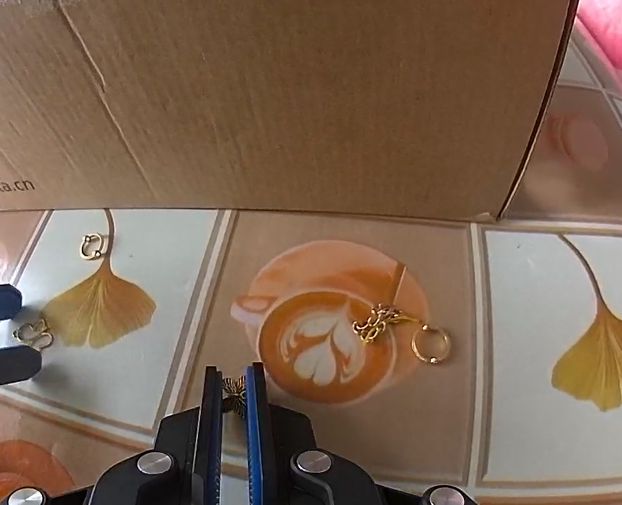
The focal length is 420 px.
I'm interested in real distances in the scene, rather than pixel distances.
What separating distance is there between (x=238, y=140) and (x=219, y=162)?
0.01 meters

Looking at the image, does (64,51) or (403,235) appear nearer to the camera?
(64,51)

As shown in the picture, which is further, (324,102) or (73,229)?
(73,229)

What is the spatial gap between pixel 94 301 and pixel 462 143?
0.14 m

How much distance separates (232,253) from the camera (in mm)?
154

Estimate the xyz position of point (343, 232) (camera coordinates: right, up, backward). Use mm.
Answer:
(12, 7, -156)

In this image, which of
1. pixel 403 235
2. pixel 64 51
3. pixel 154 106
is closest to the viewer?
pixel 64 51

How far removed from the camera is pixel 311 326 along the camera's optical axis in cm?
13.6

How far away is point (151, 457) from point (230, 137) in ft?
0.32

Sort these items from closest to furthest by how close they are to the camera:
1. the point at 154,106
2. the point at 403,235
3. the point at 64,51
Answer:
the point at 64,51 → the point at 154,106 → the point at 403,235

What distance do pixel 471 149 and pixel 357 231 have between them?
0.05 meters

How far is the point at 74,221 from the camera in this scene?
0.559 ft

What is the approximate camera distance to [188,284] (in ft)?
0.48

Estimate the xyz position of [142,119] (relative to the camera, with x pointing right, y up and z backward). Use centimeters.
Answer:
(-5.3, 4.4, -12.6)

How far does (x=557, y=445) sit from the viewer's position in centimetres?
10.6

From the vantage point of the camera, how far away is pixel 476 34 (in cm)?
9.0

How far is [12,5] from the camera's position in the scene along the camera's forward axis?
82mm

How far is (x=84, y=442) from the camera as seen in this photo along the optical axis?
11.5 cm

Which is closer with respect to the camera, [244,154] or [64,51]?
[64,51]

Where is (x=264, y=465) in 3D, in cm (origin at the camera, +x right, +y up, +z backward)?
(-0.8, -4.2, -7.5)

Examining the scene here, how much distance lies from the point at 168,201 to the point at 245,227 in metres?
0.03

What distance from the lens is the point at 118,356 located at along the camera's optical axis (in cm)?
13.3

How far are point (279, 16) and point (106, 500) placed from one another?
4.37 inches
